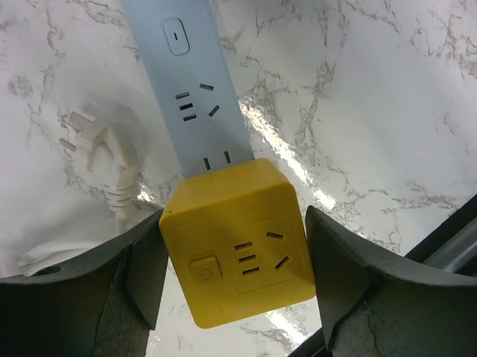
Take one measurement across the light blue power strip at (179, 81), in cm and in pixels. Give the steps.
True span: about 4.3 cm
Endpoints: (153, 90), (227, 67)
Span in the image = sqrt((227 - 153)^2 + (90 - 67)^2) = 77 px
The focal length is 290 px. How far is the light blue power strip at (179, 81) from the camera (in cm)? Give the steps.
Depth = focal length * true span / span in the image = 290 * 4.3 / 77 = 16.2 cm
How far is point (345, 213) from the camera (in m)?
0.226
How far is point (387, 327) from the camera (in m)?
0.069
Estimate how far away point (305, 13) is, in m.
0.188
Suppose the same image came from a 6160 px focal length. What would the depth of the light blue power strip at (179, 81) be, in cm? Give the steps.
Depth = focal length * true span / span in the image = 6160 * 4.3 / 77 = 344.0 cm
